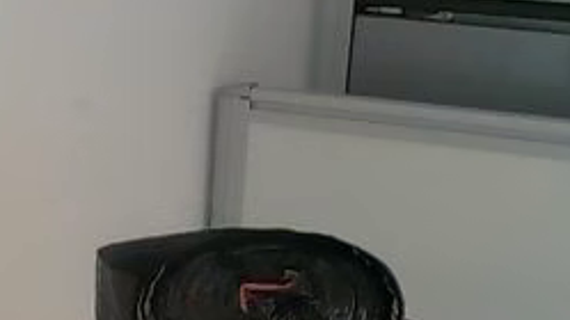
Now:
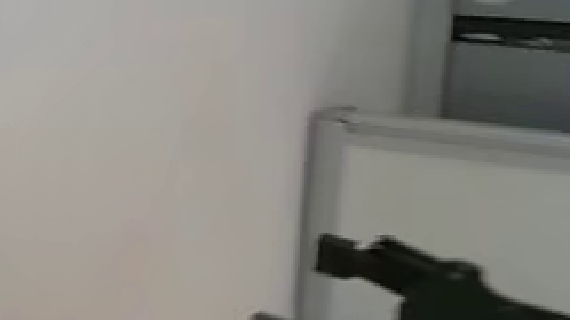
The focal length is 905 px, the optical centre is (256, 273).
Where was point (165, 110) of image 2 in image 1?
[58, 90]
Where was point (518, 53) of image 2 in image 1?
[421, 27]
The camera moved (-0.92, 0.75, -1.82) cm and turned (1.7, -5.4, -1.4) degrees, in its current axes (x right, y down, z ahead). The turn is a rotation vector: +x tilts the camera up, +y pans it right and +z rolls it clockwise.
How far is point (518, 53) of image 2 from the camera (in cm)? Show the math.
Match in image 1: (421, 27)
Lens distortion: small
With the camera's turn undone = (421, 27) rotated by (-1.7, 5.4, 1.4) degrees = (515, 56)
Parallax in x = 515 - 518 = -3 px, too small to triangulate
Depth: about 111.7 cm
